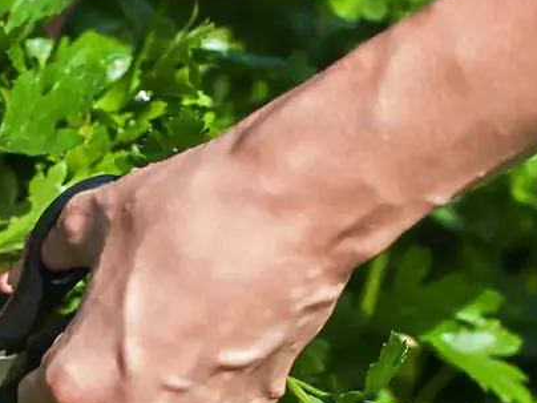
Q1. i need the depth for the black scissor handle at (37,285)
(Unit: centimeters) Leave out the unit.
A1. 63.8

